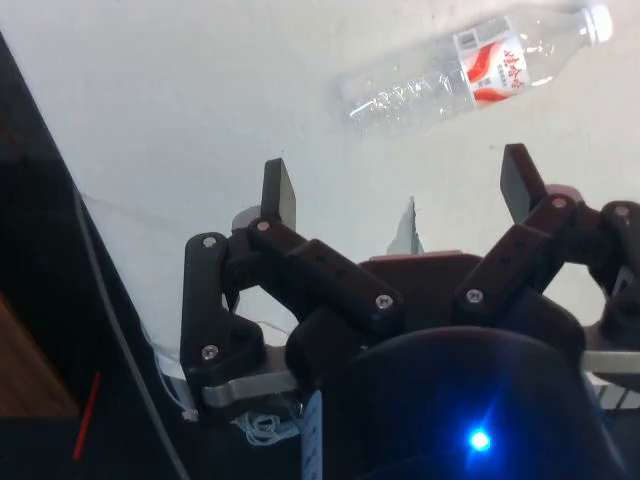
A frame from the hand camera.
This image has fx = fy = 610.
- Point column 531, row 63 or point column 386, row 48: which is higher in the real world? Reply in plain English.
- The one that's higher is point column 531, row 63.
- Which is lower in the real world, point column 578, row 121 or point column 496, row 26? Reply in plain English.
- The one that's lower is point column 578, row 121.
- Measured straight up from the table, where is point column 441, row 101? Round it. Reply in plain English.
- Measured up from the table, point column 441, row 101 is at 2 inches.
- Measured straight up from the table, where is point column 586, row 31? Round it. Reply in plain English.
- Relative to the table, the height of point column 586, row 31 is 2 inches.
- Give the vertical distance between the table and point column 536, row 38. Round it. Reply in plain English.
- Relative to the table, the height of point column 536, row 38 is 2 inches.
